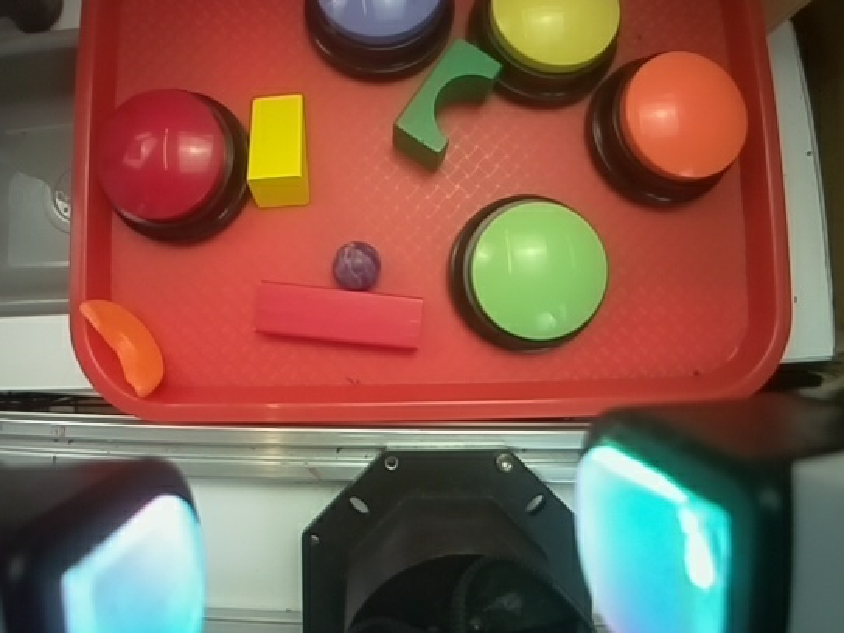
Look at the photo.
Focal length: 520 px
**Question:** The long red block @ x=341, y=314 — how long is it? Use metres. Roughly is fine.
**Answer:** I'd say 0.09 m.

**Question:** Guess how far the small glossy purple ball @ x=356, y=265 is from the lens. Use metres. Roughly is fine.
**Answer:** It's about 0.27 m away.

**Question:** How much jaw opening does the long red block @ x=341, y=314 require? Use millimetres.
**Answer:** 28 mm, roughly.

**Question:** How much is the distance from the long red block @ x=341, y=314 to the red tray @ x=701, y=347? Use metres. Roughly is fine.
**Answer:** Roughly 0.21 m.

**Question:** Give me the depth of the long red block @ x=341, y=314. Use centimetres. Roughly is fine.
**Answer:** The long red block @ x=341, y=314 sits about 28 cm away.

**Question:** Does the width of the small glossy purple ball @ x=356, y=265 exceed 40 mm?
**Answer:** No.

